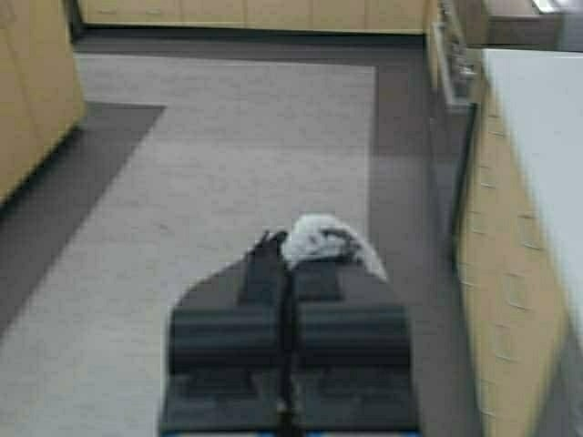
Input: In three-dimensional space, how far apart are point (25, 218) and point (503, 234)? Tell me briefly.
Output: Point (25, 218) and point (503, 234) sit about 181 cm from each other.
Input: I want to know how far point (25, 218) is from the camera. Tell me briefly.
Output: From the viewpoint of this photo, point (25, 218) is 225 cm away.
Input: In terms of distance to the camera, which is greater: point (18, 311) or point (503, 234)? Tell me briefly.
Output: Between point (18, 311) and point (503, 234), the more distant from the lens is point (18, 311).
